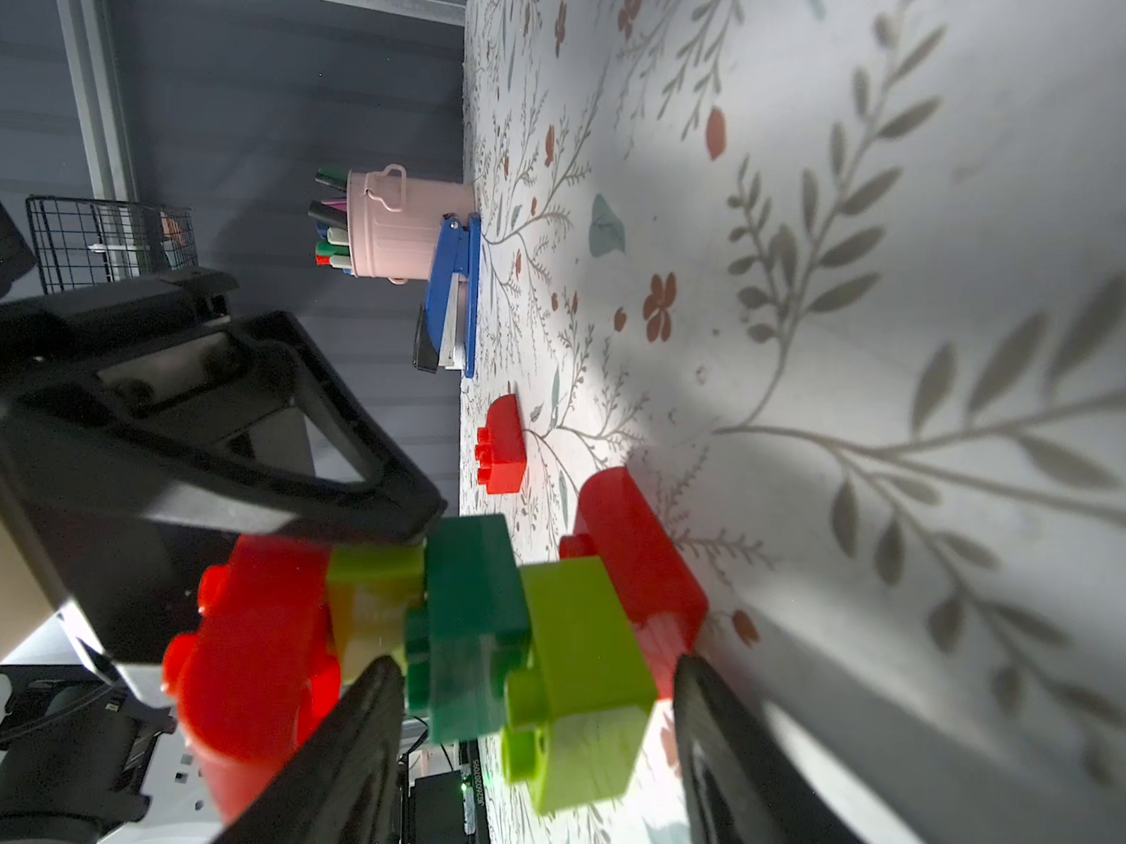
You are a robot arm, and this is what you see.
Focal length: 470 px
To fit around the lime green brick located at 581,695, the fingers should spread 2.7 cm.
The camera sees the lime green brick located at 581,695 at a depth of 8.2 cm.
